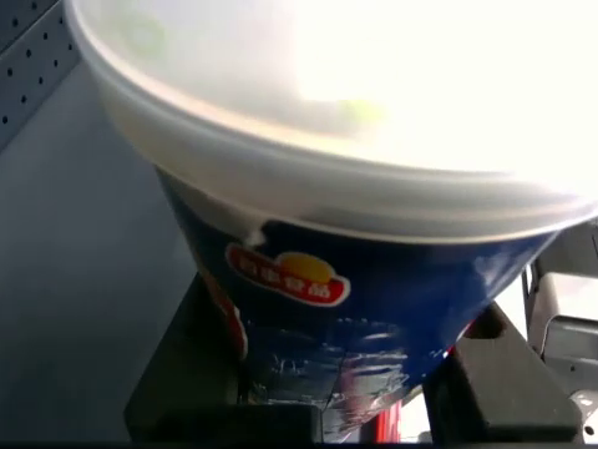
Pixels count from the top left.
(1) Given 37 cm, is the spot at x=101, y=399 nearer the camera than that? (Y/N)
Solution: Y
(2) Given the spot at x=545, y=273 and the spot at x=54, y=276, return the one closer to the camera.
Solution: The spot at x=54, y=276
(3) Depth ordering question: the spot at x=79, y=104 in front of the spot at x=150, y=223 relative to the camera? (Y/N)
Solution: N
